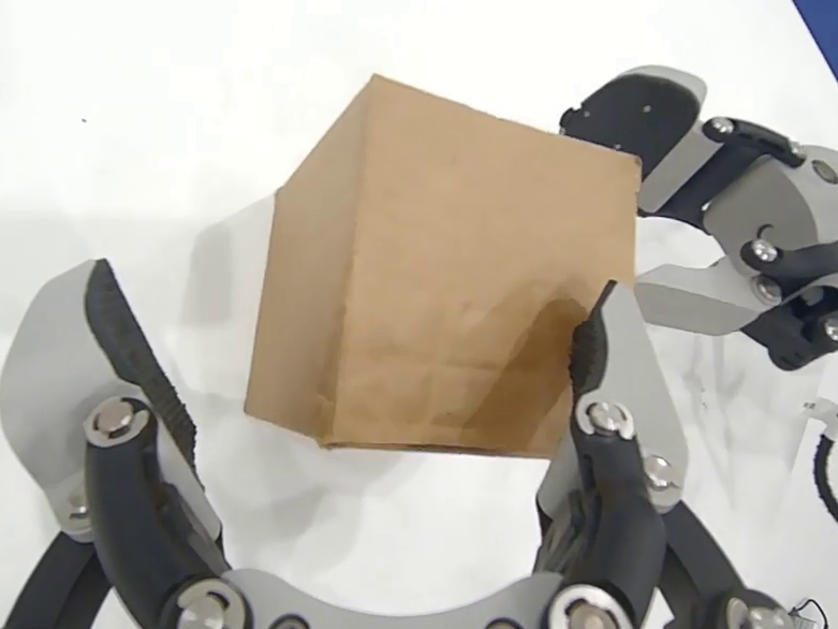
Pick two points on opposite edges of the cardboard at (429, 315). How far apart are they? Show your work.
True size ≈ 8.1 cm
Edges: (388, 447), (492, 118)
Apparent size = √((492 - 388)² + (447 - 118)²) = 345 px
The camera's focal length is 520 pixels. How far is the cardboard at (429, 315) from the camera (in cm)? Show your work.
Depth = focal length × true size / apparent size = 520 × 8.1 / 345 = 12.2 cm
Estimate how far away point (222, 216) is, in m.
0.176
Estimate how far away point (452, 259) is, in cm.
11.5
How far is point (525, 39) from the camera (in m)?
0.258
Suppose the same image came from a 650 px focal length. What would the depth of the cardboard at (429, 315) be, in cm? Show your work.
Depth = focal length × true size / apparent size = 650 × 8.1 / 345 = 15.3 cm
